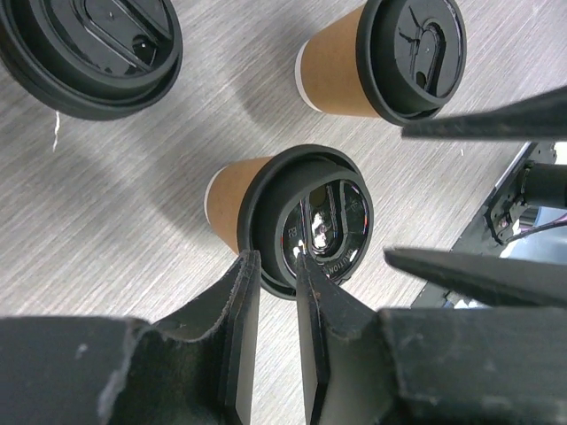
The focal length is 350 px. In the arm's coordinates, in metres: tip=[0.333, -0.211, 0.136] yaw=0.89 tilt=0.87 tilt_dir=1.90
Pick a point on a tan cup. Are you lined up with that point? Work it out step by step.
Tan cup: at (227, 188)
Where the gripper would land, going straight down: (240, 240)
Gap right in the picture ≈ 0.010 m, after correcting for the viewing angle (in raw pixels, the point is left of the landing spot)
Gap up in the picture ≈ 0.022 m
Picture right, in the arm's axes = (cos(yaw), sin(yaw)) = (cos(0.89), sin(0.89)) = (0.629, 0.777)
Picture up, in the arm's axes = (-sin(yaw), cos(yaw)) = (-0.777, 0.629)
Move = gap right × picture right + gap up × picture up = 0.010 × (0.629, 0.777) + 0.022 × (-0.777, 0.629) = (-0.011, 0.022) m
Target = tip + move = (0.333, -0.211) + (-0.011, 0.022) = (0.322, -0.189) m
Distance to move = √((-0.011)² + 0.022²) = 0.025 m
Lined up (within 0.02 m)? 0.025 ≥ 0.02, so no
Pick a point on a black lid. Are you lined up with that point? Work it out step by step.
Black lid: at (410, 40)
Where the gripper would land, going straight down: (240, 240)
Gap right in the picture ≈ 0.104 m
Gap up in the picture ≈ 0.110 m
Picture right, in the arm's axes = (cos(yaw), sin(yaw)) = (cos(0.89), sin(0.89)) = (0.629, 0.777)
Picture up, in the arm's axes = (-sin(yaw), cos(yaw)) = (-0.777, 0.629)
Move = gap right × picture right + gap up × picture up = 0.104 × (0.629, 0.777) + 0.110 × (-0.777, 0.629) = (-0.020, 0.150) m
Target = tip + move = (0.333, -0.211) + (-0.020, 0.150) = (0.313, -0.061) m
Distance to move = √((-0.020)² + 0.150²) = 0.151 m
Lined up (within 0.02 m)? 0.151 ≥ 0.02, so no
